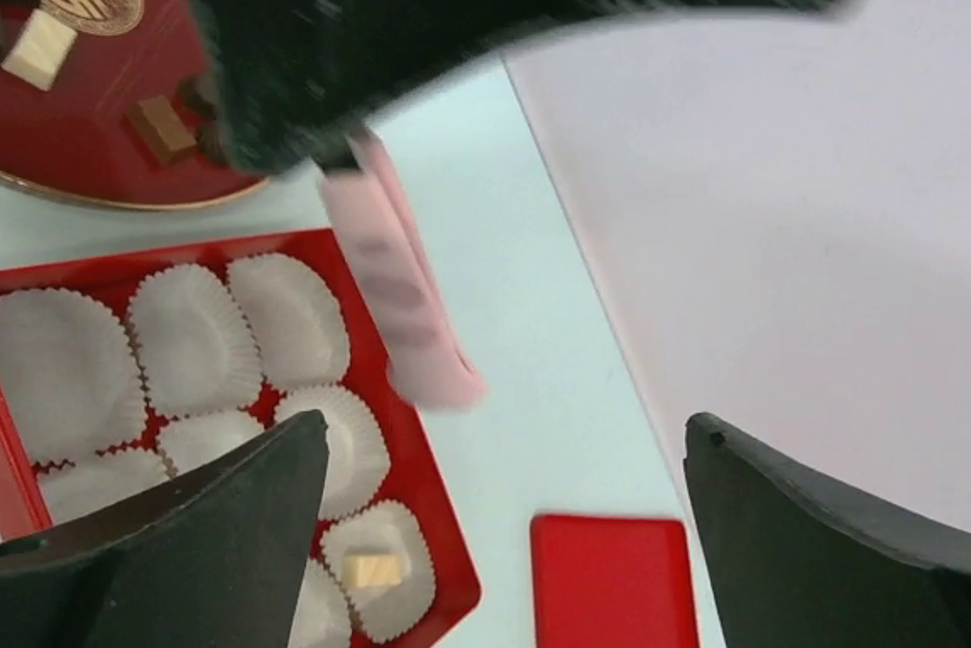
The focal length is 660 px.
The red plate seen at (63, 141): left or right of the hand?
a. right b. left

b

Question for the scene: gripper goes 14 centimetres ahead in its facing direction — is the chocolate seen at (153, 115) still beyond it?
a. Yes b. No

a

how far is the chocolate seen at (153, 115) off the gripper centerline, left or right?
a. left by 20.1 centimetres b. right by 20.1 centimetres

a

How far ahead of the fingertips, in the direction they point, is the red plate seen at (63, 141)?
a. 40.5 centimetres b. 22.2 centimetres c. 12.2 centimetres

b

